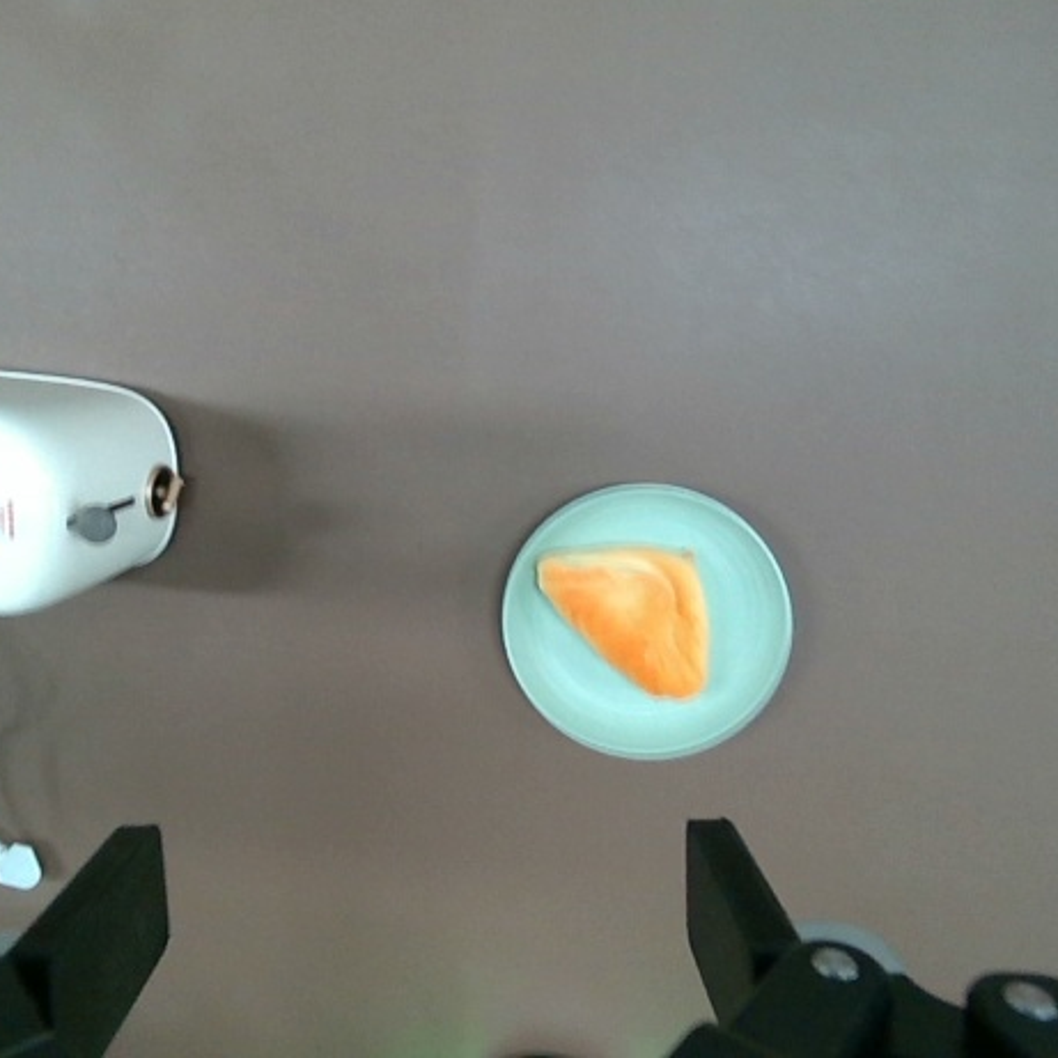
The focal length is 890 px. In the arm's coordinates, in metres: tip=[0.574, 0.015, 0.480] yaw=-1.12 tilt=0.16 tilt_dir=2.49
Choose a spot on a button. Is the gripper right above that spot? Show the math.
Button: pixel (95, 522)
Where the gripper would land: (579, 447)
Offset right in the image ≈ -0.278 m
Offset up in the image ≈ -0.025 m
Image right, in the arm's axes = (cos(yaw), sin(yaw)) = (cos(-1.12), sin(-1.12)) = (0.436, -0.900)
Image up, in the arm's axes = (-sin(yaw), cos(yaw)) = (0.900, 0.436)
Move = offset right · image right + offset up · image up = -0.278 · (0.436, -0.900) + (-0.025) · (0.900, 0.436) = (-0.144, 0.239) m
Goal = tip + move = (0.574, 0.015) + (-0.144, 0.239) = (0.430, 0.254) m
Distance to move = √((-0.144)² + 0.239²) = 0.279 m
Lined up (within 0.02 m)? 0.279 ≥ 0.02, so no
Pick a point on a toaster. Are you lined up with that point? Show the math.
Toaster: pixel (21, 496)
Where the gripper would land: (579, 447)
Offset right in the image ≈ -0.312 m
Offset up in the image ≈ -0.007 m
Image right, in the arm's axes = (cos(yaw), sin(yaw)) = (cos(-1.12), sin(-1.12)) = (0.436, -0.900)
Image up, in the arm's axes = (-sin(yaw), cos(yaw)) = (0.900, 0.436)
Move = offset right · image right + offset up · image up = -0.312 · (0.436, -0.900) + (-0.007) · (0.900, 0.436) = (-0.142, 0.278) m
Goal = tip + move = (0.574, 0.015) + (-0.142, 0.278) = (0.432, 0.293) m
Distance to move = √((-0.142)² + 0.278²) = 0.312 m
Lined up (within 0.02 m)? 0.312 ≥ 0.02, so no
